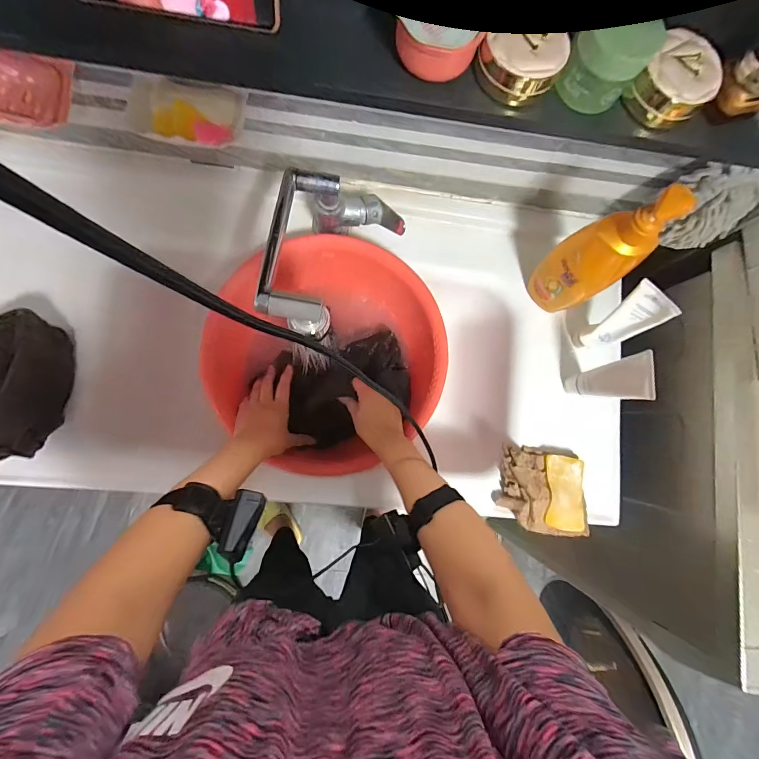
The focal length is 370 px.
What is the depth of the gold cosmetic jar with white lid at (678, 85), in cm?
33.2
